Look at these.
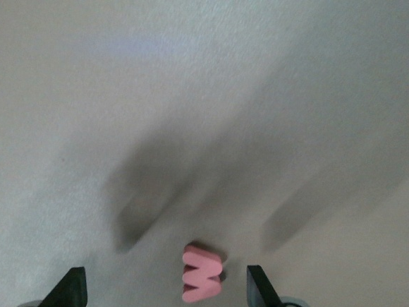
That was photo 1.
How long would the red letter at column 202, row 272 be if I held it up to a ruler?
3.3cm.
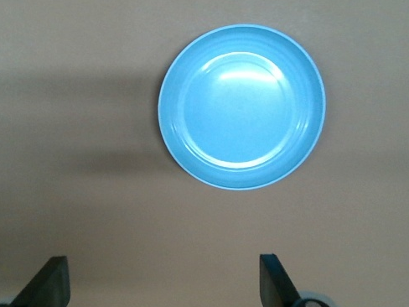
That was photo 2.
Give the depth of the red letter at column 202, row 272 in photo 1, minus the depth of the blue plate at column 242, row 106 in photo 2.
-23.7cm.
